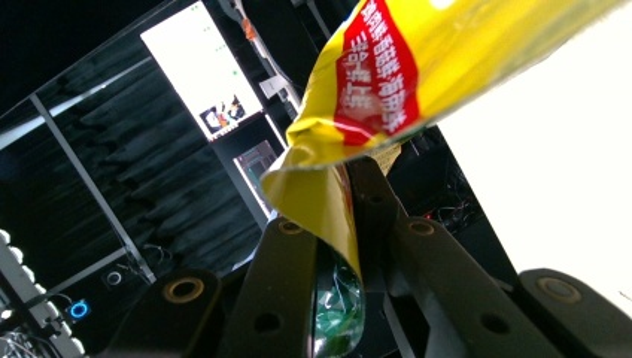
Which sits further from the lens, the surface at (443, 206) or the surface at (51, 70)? the surface at (443, 206)
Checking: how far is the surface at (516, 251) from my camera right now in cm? approximately 55 centimetres
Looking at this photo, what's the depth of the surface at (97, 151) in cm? approximately 232 centimetres
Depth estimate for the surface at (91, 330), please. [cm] approximately 234 centimetres
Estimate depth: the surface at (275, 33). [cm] approximately 120 centimetres
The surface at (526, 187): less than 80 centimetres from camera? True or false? true
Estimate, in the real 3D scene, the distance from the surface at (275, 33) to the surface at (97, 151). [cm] approximately 184 centimetres
